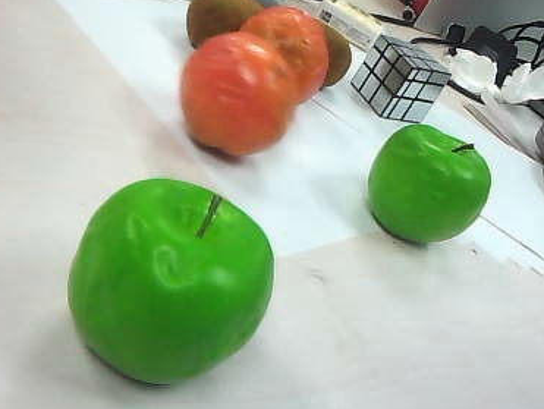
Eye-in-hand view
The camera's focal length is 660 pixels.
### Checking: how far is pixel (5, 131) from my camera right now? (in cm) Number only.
35.4

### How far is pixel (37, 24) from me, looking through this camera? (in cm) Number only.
45.8

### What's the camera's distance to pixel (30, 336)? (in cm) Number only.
26.6

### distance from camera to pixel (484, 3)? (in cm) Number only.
100.2

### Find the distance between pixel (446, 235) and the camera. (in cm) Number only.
45.4

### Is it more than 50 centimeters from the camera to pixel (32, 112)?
no

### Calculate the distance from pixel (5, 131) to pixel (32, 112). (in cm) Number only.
2.9

